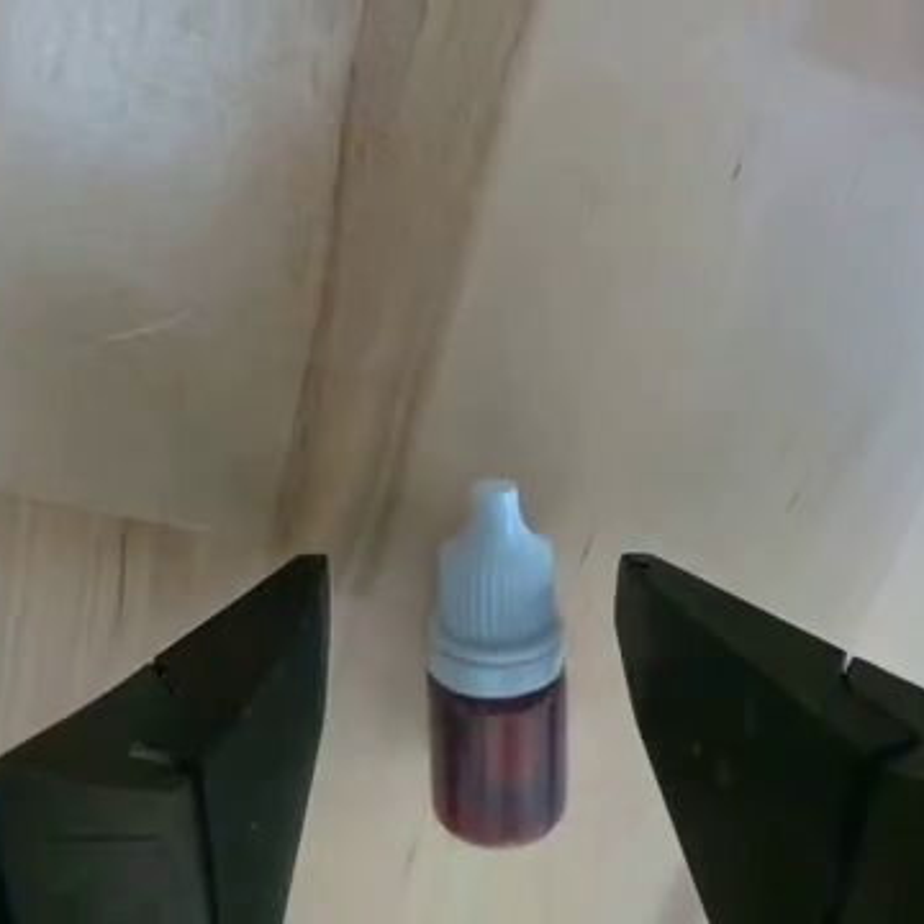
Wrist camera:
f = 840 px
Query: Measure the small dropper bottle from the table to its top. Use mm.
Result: About 20 mm.
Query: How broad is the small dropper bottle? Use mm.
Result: About 17 mm.
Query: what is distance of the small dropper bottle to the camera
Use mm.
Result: About 104 mm.
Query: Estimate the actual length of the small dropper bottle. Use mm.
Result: About 48 mm.
